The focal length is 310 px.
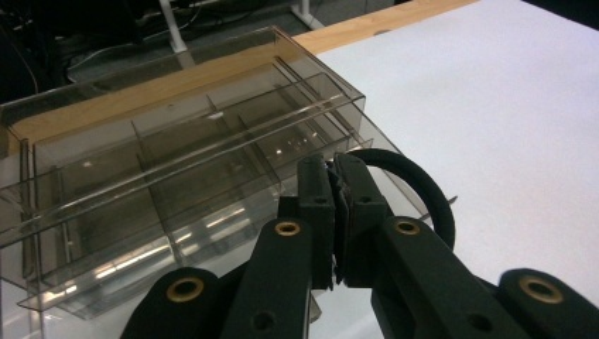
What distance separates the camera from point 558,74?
15.70 inches

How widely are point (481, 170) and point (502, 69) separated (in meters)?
0.194

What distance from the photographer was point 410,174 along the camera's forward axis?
0.100m

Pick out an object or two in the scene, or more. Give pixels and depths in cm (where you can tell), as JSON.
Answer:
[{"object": "box", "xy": [175, 163], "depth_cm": 17.8}, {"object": "thin black ring", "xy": [431, 194]}]

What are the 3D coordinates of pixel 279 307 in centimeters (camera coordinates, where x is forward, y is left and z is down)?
(5.1, 0.3, 2.3)

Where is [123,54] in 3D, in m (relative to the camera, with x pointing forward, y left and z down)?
(1.548, 0.895, -0.588)

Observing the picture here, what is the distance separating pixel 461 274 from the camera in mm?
58

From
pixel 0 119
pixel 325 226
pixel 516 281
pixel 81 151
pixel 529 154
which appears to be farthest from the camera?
pixel 529 154

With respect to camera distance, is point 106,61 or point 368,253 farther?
point 106,61

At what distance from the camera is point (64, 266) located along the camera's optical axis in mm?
176

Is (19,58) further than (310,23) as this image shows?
No

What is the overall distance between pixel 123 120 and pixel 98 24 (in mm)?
1492

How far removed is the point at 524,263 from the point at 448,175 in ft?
0.311

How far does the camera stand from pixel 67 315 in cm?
22.5

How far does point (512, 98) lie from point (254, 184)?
1.140ft

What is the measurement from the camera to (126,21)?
1.374 m

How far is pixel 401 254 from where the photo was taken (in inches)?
2.51

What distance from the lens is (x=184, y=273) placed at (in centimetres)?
6.3
